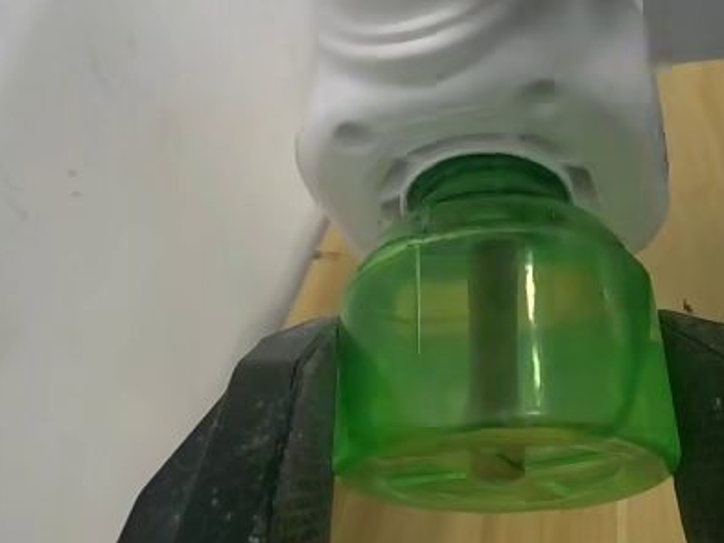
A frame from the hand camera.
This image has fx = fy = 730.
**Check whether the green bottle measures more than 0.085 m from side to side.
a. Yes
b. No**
b.

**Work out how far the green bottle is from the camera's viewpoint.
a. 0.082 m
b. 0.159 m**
a.

